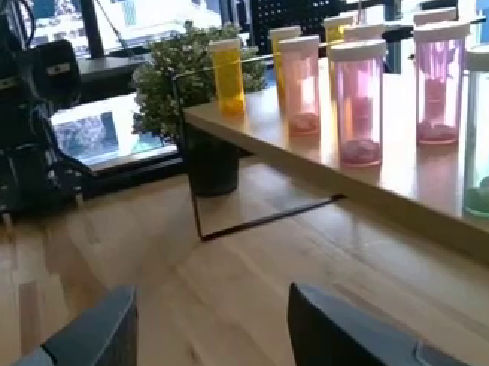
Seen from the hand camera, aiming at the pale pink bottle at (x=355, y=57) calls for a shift up.
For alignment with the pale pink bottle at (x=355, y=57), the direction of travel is right.
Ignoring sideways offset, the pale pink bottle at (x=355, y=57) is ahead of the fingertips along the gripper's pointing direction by 15.4 cm.
